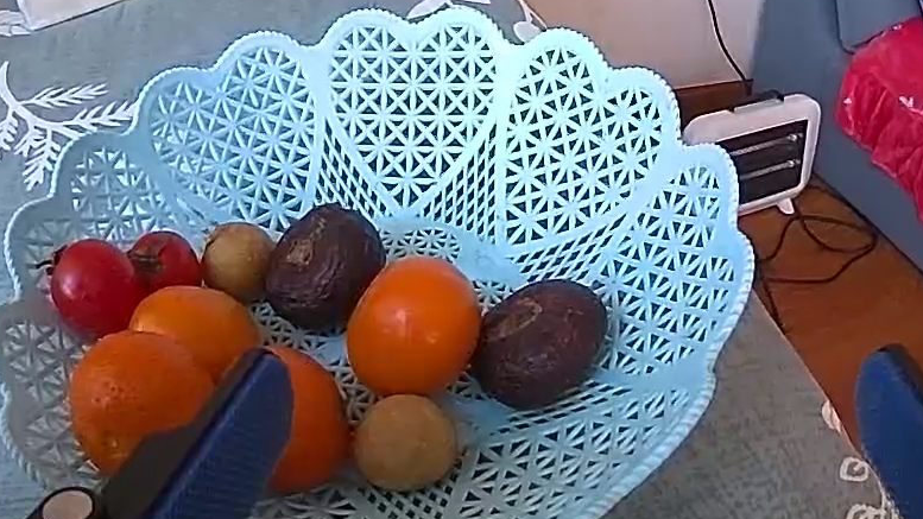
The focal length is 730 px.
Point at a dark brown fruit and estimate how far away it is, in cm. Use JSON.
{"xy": [539, 342], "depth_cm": 18.7}
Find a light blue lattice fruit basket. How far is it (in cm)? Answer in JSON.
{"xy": [532, 160], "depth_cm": 25.8}
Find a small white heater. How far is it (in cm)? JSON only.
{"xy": [770, 139], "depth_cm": 133.8}
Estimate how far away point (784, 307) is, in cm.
126.1
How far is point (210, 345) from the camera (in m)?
0.17
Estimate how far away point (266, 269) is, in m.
0.21
